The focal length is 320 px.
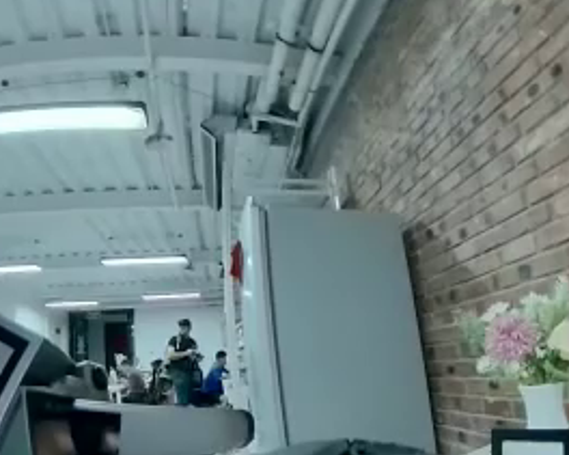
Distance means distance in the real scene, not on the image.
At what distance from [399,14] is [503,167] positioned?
3.136ft

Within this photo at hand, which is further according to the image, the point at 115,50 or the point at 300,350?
the point at 115,50

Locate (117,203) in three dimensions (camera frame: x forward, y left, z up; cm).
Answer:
(351.8, 184.4, 28.6)

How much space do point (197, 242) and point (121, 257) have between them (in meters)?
1.058

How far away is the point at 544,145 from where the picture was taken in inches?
24.25

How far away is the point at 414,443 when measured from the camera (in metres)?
0.835

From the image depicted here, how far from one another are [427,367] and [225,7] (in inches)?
85.51

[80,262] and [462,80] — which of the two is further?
[80,262]

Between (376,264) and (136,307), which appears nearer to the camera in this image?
(376,264)

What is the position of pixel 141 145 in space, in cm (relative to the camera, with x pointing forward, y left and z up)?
(291.7, 130.5, 75.1)

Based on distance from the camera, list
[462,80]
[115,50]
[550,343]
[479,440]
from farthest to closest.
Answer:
[115,50]
[462,80]
[479,440]
[550,343]

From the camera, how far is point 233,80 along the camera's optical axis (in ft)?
7.671

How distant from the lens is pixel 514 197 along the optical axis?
70.6 centimetres

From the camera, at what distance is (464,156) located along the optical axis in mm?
901

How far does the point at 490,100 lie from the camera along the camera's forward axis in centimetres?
78.8

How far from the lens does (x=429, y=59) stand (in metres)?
1.068

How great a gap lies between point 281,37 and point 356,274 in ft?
4.201

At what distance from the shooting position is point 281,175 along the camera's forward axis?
2.895 meters

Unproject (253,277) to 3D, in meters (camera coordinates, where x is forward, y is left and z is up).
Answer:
(0.967, 0.095, -0.146)

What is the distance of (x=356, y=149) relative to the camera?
1699 mm

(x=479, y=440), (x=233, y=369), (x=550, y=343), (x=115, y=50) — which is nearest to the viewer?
(x=550, y=343)

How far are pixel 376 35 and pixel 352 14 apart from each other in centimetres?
30.6

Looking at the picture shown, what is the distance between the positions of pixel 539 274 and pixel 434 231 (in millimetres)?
446
